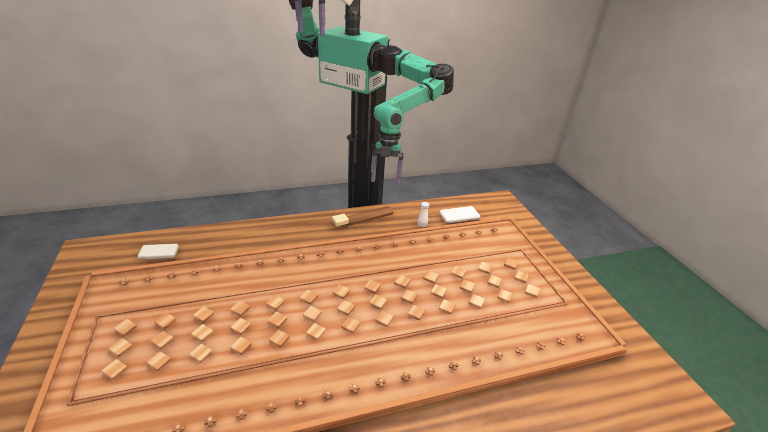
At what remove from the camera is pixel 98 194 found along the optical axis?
2.955 m

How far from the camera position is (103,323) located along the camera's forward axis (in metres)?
1.271

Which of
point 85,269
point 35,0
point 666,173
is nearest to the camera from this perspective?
point 85,269

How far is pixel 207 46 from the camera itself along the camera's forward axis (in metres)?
2.616

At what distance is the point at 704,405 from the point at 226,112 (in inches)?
113.97

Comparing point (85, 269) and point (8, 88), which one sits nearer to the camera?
point (85, 269)

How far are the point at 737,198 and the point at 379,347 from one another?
97.26 inches

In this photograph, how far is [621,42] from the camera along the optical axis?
3116 mm

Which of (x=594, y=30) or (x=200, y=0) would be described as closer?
(x=200, y=0)

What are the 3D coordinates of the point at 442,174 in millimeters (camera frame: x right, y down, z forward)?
(514, -365, 3686)

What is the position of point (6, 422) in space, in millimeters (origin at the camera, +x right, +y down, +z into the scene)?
(-946, 517, 1051)

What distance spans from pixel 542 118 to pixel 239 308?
318.9 centimetres

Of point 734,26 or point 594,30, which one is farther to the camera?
point 594,30

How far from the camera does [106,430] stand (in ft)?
3.350

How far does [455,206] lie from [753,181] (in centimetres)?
181.3

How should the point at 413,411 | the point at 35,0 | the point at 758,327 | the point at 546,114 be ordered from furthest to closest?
the point at 546,114, the point at 758,327, the point at 35,0, the point at 413,411

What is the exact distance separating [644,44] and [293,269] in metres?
2.929

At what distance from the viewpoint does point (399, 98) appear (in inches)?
58.22

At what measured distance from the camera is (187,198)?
3.155 metres

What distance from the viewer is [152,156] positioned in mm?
2909

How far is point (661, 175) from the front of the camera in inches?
115.30

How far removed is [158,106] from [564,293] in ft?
8.670

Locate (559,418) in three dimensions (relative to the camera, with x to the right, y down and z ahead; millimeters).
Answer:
(479, 553, 1146)
